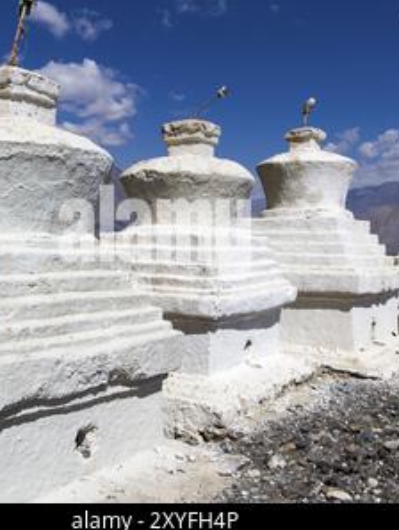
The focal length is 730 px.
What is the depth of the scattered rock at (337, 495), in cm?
559.8
